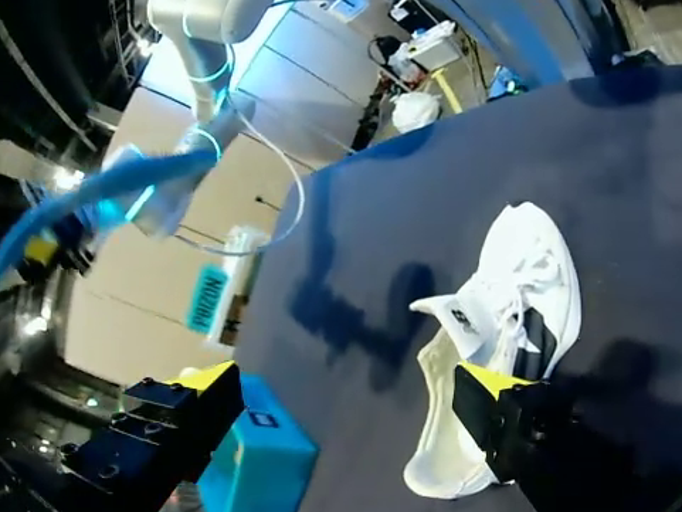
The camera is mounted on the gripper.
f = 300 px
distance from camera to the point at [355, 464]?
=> About 37.2 centimetres
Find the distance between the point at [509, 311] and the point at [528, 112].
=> About 31.9 centimetres
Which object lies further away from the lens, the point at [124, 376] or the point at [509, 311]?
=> The point at [124, 376]
